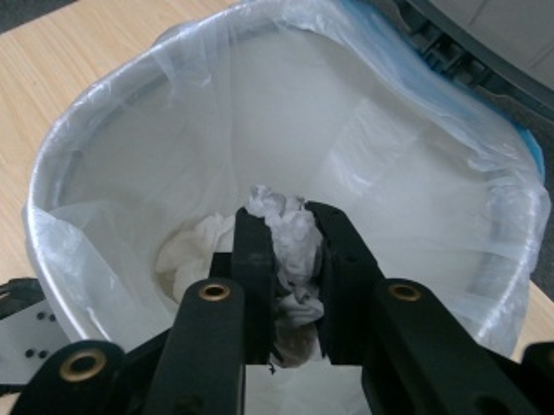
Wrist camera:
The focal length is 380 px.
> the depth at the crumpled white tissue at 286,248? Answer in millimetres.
93 millimetres
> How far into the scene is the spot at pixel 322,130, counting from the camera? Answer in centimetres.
26.9 centimetres
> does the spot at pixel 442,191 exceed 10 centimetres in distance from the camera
Yep
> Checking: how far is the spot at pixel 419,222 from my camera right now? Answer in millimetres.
235 millimetres
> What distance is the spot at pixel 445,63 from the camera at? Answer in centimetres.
18.9 centimetres
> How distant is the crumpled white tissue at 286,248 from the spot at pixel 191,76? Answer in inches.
5.3 inches
